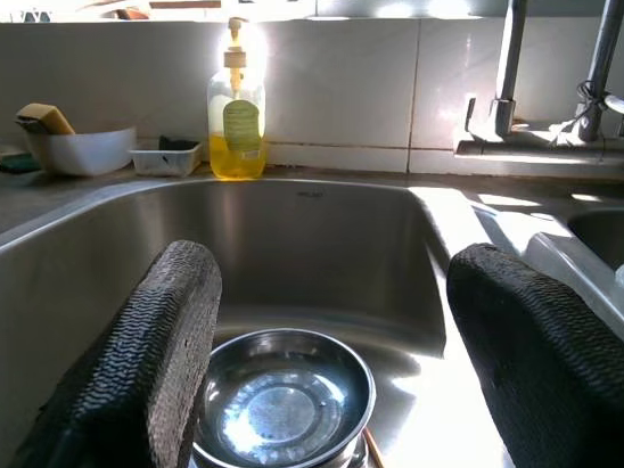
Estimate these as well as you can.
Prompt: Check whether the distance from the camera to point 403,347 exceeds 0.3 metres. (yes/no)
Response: yes

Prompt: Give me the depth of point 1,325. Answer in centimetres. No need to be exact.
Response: 35 centimetres

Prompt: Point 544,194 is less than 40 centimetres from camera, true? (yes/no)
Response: no

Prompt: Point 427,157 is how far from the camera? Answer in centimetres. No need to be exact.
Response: 59 centimetres

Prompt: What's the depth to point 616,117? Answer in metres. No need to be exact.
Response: 0.45 metres

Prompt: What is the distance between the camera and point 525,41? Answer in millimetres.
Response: 532 millimetres

